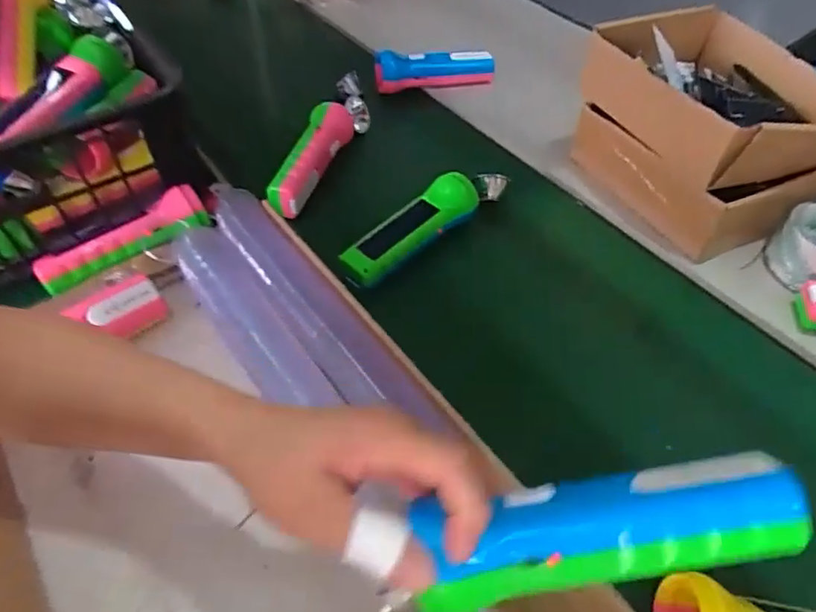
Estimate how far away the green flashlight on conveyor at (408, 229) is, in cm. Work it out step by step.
Endpoints: (347, 276), (472, 182)
Physical size ≈ 15.3 cm
Size in the image = √((472 - 347)² + (276 - 182)²) = 156 px
Focal length ≈ 590 px
Distance = focal length × physical size / size in the image = 590 × 15.3 / 156 = 57.9 cm
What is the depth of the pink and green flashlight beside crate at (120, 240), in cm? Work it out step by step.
Endpoints: (35, 276), (200, 200)
Physical size ≈ 17.1 cm
Size in the image = √((200 - 35)² + (276 - 200)²) = 182 px
Distance = focal length × physical size / size in the image = 590 × 17.1 / 182 = 55.4 cm
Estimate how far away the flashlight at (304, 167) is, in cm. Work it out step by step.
Endpoints: (344, 106), (273, 208)
Physical size ≈ 13.6 cm
Size in the image = √((344 - 273)² + (208 - 106)²) = 124 px
Distance = focal length × physical size / size in the image = 590 × 13.6 / 124 = 64.7 cm
